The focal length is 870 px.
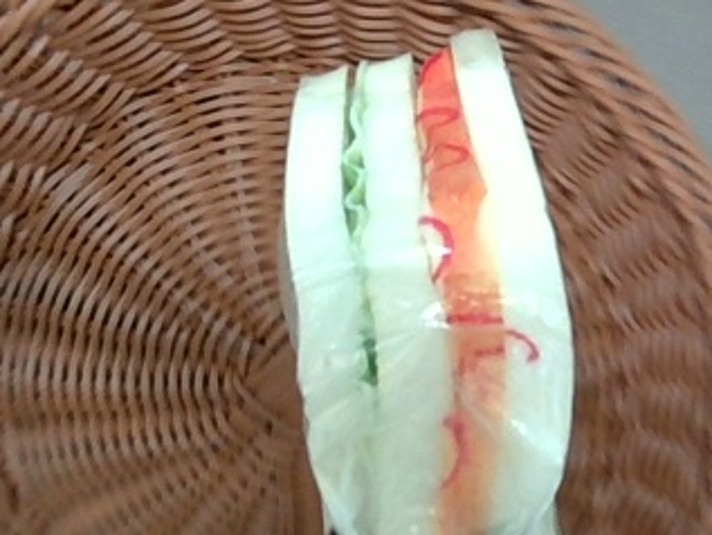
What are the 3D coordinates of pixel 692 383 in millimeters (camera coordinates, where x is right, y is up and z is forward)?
(106, -37, 263)

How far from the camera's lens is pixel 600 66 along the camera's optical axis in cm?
24.7

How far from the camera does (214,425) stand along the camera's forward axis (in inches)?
12.37

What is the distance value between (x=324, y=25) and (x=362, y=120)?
0.418 ft

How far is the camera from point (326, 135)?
6.61 inches

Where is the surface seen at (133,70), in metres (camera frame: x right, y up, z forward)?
(-0.071, 0.064, 0.298)

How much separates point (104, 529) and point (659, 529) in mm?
190

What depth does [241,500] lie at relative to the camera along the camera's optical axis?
31.5 cm

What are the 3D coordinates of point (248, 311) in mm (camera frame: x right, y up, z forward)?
(-36, -15, 310)

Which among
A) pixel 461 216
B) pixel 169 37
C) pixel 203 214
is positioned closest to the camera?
pixel 461 216

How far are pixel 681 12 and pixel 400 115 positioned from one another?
0.18 meters

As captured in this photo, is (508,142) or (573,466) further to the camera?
(573,466)

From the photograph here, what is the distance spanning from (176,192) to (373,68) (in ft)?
0.47

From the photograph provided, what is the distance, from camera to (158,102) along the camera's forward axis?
0.31 m

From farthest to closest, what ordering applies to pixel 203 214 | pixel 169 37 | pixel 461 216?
pixel 203 214, pixel 169 37, pixel 461 216

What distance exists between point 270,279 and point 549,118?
110mm

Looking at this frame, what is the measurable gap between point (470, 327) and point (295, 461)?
18.5 cm

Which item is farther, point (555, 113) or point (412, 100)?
point (555, 113)

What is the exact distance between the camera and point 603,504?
0.968 ft

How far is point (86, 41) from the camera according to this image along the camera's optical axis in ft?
0.92

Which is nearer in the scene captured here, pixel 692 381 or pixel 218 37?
pixel 692 381

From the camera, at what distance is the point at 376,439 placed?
0.449ft

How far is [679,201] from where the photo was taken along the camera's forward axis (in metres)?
0.24
